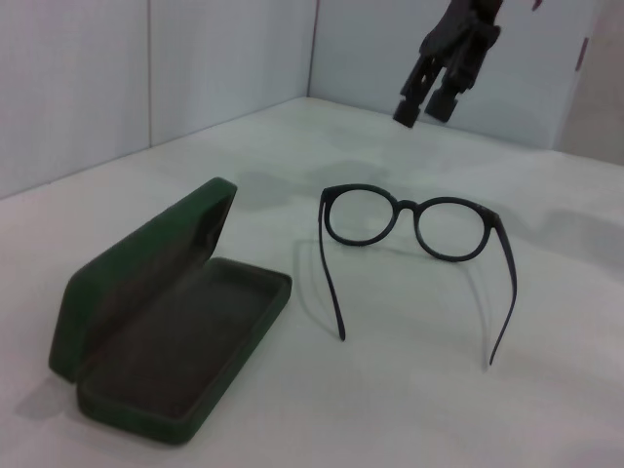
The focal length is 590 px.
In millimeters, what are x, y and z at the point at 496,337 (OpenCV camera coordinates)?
(131, 70, 411)

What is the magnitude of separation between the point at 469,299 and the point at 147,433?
26.0 centimetres

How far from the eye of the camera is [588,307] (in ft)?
1.510

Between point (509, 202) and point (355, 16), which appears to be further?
point (355, 16)

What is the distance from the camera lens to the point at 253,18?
0.779 m

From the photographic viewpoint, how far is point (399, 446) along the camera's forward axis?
31.2 cm

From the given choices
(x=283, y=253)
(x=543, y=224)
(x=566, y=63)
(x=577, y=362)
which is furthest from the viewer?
(x=566, y=63)

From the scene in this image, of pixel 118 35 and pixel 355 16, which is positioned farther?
pixel 355 16

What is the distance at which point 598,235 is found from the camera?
586 millimetres

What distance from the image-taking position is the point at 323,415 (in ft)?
1.070

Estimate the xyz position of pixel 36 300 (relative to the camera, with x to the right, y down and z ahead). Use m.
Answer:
(-0.178, 0.043, 0.396)

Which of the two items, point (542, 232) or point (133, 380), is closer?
point (133, 380)

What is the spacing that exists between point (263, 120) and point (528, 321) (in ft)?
1.667

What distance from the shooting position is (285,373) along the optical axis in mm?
354

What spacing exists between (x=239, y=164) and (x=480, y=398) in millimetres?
401

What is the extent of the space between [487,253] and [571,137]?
407 millimetres

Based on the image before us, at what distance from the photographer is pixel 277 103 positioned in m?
0.908

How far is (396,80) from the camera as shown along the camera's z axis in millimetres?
910

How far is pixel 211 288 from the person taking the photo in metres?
0.407

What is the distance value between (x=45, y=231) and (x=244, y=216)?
16.6 cm

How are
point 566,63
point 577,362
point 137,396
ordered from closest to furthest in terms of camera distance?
point 137,396, point 577,362, point 566,63

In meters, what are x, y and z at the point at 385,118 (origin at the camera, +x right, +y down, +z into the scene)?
(0.123, -0.182, 0.913)

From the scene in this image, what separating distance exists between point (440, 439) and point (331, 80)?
73.5cm
